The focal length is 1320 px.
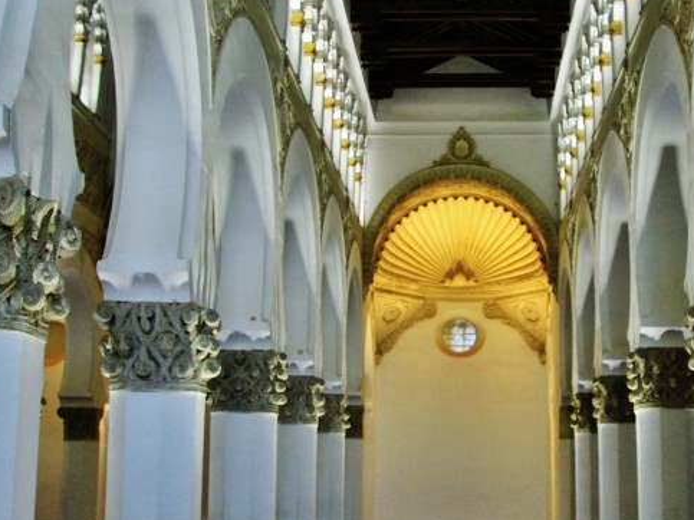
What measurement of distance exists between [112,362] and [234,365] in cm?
287

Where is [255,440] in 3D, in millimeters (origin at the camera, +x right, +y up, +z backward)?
(-769, -1527, -11357)

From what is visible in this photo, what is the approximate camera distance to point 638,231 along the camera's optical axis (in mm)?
11087

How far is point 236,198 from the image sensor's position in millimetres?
11360

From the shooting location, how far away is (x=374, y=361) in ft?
77.5

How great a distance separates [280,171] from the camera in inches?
470

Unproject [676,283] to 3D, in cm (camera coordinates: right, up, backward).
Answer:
(279, -20, -1101)

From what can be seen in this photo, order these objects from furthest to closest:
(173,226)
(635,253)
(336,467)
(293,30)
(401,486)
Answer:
(401,486) → (336,467) → (293,30) → (635,253) → (173,226)

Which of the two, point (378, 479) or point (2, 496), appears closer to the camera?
point (2, 496)

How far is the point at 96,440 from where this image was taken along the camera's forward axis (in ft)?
65.1

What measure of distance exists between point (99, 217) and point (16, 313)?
41.3 ft

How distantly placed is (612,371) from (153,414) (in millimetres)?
6725

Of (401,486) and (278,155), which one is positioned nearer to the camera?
(278,155)

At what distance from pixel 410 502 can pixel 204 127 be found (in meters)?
16.5

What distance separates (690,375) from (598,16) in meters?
5.22

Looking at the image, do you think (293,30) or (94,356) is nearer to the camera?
(293,30)

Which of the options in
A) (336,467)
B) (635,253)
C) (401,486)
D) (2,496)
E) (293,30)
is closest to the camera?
(2,496)

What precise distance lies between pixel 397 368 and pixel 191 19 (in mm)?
16488

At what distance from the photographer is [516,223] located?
23.1 meters

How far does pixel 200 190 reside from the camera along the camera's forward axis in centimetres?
841

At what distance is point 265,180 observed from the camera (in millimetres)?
11357

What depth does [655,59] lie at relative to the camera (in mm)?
10283

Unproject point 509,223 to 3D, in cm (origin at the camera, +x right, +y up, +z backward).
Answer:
(289, 65, -2340)
